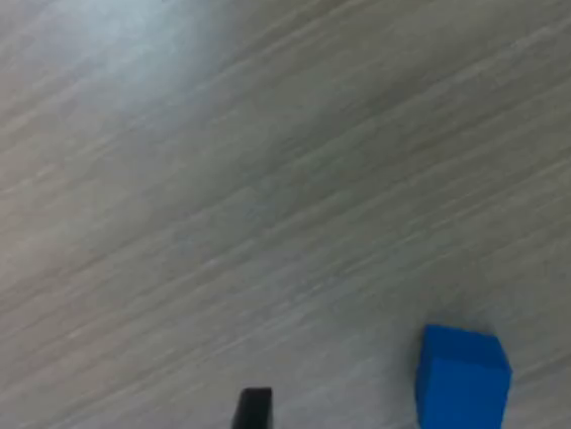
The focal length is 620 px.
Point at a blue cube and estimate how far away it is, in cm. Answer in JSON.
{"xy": [463, 378], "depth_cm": 19.6}
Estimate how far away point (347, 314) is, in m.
0.218
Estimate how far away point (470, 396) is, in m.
0.196
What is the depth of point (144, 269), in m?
0.219
